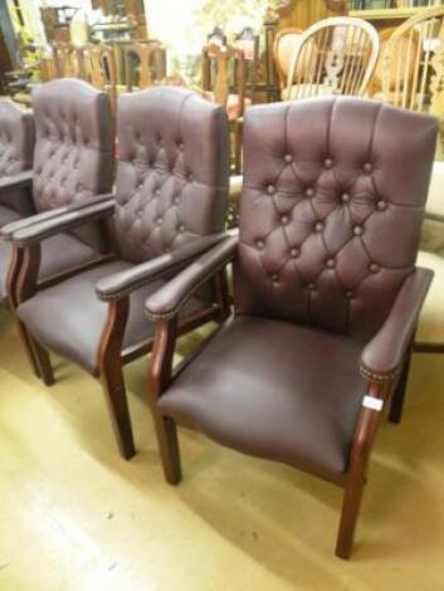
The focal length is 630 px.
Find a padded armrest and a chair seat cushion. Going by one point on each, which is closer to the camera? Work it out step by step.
Padded armrest: pixel (152, 268), depth ≈ 189.3 cm
Chair seat cushion: pixel (273, 394), depth ≈ 168.7 cm
Comparison: 168.7 < 189.3
Closer: chair seat cushion
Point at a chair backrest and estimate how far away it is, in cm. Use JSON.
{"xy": [330, 210], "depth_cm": 185.1}
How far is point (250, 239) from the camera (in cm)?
198.0
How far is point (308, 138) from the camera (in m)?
1.805
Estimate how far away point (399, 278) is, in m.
1.766
